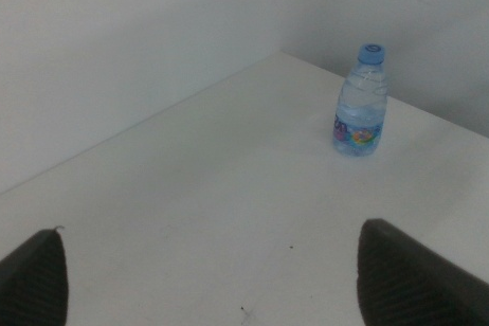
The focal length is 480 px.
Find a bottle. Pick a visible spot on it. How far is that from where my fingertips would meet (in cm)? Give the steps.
Where the fingertips would meet: at (213, 260), depth: about 11.9 cm
Bottle: at (360, 104), depth: about 63.5 cm
Ahead = object depth - fingertip depth = 63.5 - 11.9 = 51.6 cm
Right of the fingertips: about 21.1 cm
Down from the fingertips: about -7.3 cm
Distance = sqrt(ahead^2 + right^2 + down^2) = sqrt(51.6^2 + 21.1^2 + (-7.3)^2) = 56.2 cm
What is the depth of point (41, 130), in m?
0.694
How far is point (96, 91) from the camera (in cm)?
72.7
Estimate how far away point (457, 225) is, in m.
0.587
